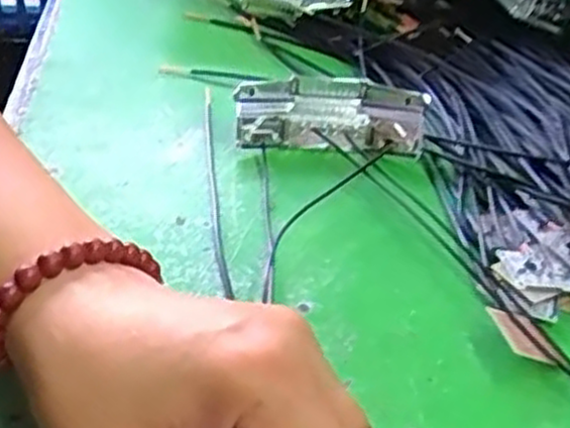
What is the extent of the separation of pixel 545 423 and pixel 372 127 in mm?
186

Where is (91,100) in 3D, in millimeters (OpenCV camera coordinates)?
(-115, -67, 473)

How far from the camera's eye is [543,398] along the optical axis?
0.307 metres

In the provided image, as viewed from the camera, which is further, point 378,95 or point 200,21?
point 200,21

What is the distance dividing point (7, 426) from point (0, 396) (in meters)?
0.014

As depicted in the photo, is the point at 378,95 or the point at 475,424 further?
the point at 378,95

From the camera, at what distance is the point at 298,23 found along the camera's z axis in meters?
0.544

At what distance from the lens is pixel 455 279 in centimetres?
35.3

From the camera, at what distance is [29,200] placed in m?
0.272

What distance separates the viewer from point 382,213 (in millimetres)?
388

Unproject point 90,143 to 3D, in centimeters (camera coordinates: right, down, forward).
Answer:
(-10.3, -3.7, 42.2)

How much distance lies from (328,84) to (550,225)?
13.8 centimetres

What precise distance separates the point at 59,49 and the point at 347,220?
0.818 feet

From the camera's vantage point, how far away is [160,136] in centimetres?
43.6

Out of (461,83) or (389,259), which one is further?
(461,83)

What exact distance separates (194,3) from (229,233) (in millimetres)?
281

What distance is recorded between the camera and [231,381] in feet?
0.690

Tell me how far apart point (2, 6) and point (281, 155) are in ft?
2.504

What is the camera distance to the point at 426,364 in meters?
0.311

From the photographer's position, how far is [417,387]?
301 mm

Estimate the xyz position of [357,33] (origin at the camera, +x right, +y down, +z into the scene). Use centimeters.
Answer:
(4.6, -11.5, 51.5)

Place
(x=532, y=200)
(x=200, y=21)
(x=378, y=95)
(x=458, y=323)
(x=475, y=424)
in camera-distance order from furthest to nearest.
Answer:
(x=200, y=21) → (x=378, y=95) → (x=532, y=200) → (x=458, y=323) → (x=475, y=424)

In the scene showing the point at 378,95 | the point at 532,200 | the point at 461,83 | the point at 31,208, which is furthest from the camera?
the point at 461,83
